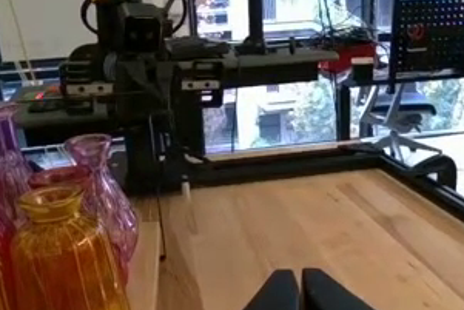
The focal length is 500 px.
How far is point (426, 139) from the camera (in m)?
3.778
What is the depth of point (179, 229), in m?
0.620
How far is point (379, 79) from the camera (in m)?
2.473
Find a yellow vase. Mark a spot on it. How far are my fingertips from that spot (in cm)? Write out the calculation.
Where the fingertips would meet: pixel (298, 290), depth ≈ 10.9 cm
Yellow vase: pixel (67, 273), depth ≈ 27.8 cm
Ahead = object depth - fingertip depth = 27.8 - 10.9 = 16.9 cm
Right of the fingertips ≈ -11.2 cm
Down from the fingertips ≈ 2.0 cm
Straight-line distance = √(ahead² + right² + down²) = √(16.9² + (-11.2)² + 2.0²) = 20.4 cm
